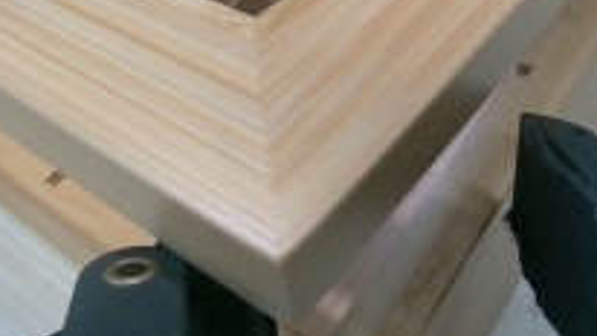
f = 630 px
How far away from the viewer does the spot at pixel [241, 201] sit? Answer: 63 millimeters
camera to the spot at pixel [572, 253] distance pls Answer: 76 millimeters
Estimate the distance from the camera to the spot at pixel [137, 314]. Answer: 65 millimeters
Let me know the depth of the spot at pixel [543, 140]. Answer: 87 millimeters
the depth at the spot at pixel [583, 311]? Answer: 75 millimeters
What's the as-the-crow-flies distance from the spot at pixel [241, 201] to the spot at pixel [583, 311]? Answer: 44 millimeters
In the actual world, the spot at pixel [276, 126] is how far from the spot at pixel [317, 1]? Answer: 22 millimeters
